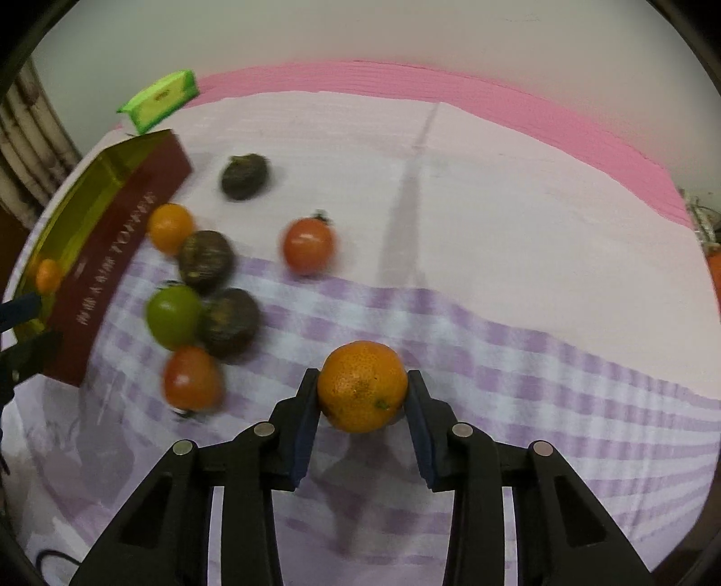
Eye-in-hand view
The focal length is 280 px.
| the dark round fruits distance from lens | 124 mm |
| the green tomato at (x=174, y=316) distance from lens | 117 mm |
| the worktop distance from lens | 161 mm |
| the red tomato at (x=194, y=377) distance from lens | 109 mm |
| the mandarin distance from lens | 96 mm |
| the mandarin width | 35 mm |
